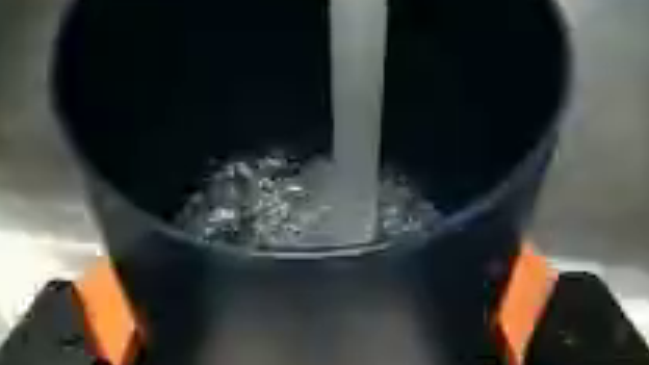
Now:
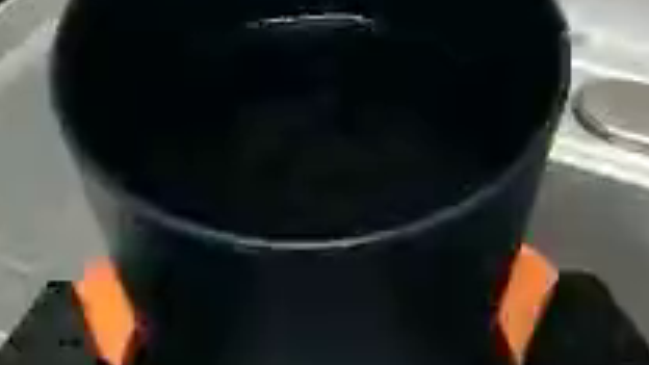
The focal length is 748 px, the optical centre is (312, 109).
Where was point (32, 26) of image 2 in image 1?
out of view
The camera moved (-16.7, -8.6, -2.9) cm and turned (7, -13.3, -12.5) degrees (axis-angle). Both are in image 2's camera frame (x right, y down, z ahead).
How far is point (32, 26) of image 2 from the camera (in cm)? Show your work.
Match in image 1: out of view, so can't triangulate
Depth ≈ 48.8 cm
